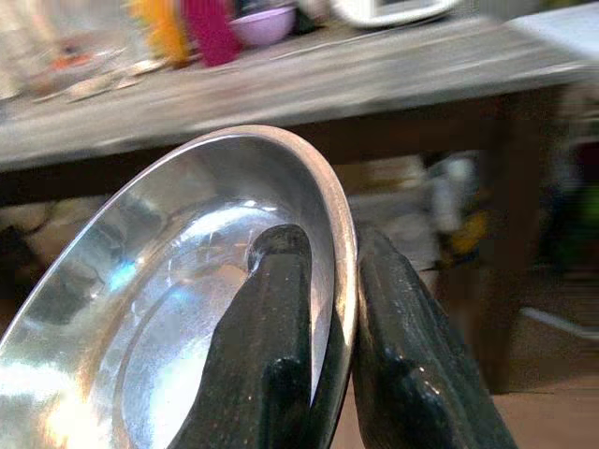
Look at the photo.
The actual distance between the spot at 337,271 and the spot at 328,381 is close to twenty-two millimetres.
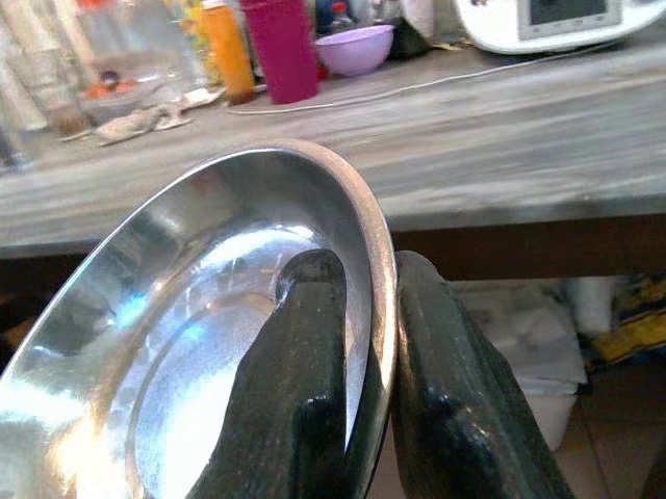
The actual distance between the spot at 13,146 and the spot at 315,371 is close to eight hundred thirty-four millimetres.
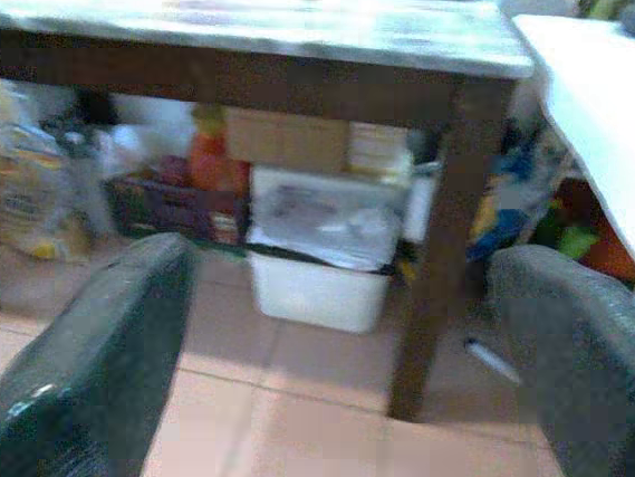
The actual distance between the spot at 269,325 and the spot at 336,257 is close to two hundred seventy-five millimetres.
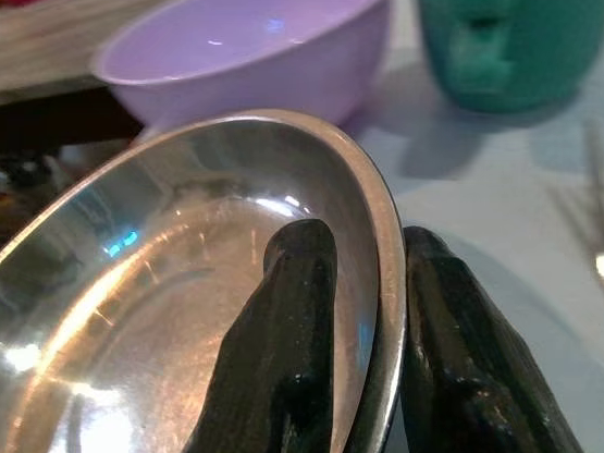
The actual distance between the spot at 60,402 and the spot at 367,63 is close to one hundred sixty-five millimetres.
